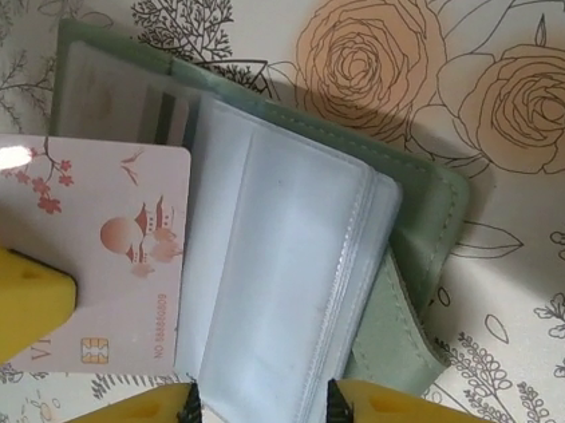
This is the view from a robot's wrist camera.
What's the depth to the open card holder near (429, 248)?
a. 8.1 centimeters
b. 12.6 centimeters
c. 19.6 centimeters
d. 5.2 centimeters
b. 12.6 centimeters
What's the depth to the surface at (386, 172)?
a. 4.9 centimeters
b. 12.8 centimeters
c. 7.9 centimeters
b. 12.8 centimeters
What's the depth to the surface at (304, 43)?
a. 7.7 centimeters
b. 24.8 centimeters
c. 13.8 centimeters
c. 13.8 centimeters
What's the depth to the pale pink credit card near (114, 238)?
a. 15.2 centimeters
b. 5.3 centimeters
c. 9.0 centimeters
a. 15.2 centimeters
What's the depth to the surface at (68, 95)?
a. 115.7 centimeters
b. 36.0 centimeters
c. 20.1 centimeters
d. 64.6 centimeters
c. 20.1 centimeters
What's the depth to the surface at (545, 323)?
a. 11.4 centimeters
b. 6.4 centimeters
a. 11.4 centimeters
